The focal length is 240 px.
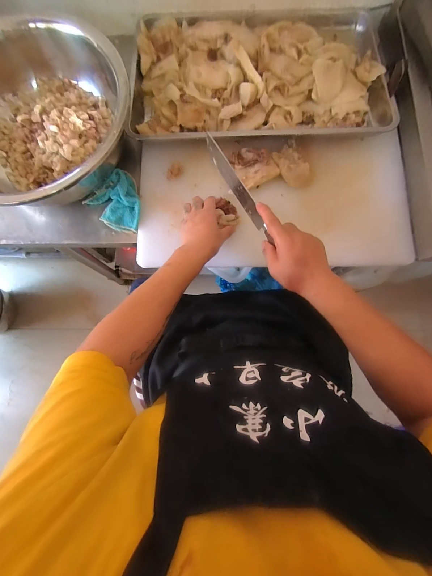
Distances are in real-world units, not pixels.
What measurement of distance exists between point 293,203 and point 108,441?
1.786ft

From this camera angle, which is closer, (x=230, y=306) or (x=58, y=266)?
(x=230, y=306)

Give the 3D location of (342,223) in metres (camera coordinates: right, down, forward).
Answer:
(0.277, -0.142, 0.532)

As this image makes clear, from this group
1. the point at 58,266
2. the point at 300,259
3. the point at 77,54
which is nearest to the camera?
the point at 300,259

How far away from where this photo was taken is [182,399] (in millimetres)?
269

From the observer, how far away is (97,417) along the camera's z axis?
0.796ft

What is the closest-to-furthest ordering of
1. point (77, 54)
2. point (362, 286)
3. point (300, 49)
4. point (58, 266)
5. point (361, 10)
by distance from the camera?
1. point (77, 54)
2. point (300, 49)
3. point (361, 10)
4. point (362, 286)
5. point (58, 266)

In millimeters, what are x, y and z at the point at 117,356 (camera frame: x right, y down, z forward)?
(-134, 93, 331)

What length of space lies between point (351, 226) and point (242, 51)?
44.4cm

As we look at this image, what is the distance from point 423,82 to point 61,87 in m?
0.857

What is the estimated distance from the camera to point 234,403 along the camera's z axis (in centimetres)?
27.9

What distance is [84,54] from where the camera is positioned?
49.6 cm

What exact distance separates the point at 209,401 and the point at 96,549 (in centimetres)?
14.4

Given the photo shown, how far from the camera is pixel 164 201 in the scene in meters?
0.566

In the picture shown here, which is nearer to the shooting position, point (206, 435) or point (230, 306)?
point (206, 435)

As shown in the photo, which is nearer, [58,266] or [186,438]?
[186,438]

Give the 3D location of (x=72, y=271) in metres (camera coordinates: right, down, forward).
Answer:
(-0.840, -0.099, 1.430)

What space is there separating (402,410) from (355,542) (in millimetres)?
252

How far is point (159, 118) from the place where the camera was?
57.4cm

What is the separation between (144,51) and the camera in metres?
0.578

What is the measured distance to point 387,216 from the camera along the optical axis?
0.521 metres

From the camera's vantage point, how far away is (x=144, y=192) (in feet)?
1.867
